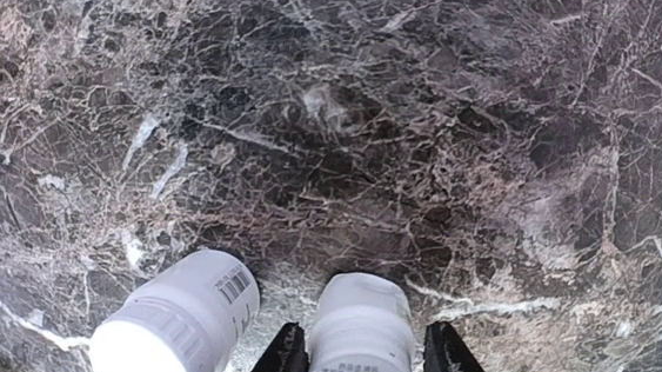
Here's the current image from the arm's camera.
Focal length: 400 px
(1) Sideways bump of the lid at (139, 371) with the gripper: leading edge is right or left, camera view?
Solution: left
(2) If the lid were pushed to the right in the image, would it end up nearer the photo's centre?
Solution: yes
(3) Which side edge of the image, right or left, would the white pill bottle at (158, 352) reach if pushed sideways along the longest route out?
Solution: right
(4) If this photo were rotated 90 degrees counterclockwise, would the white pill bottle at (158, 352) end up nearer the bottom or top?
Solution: bottom
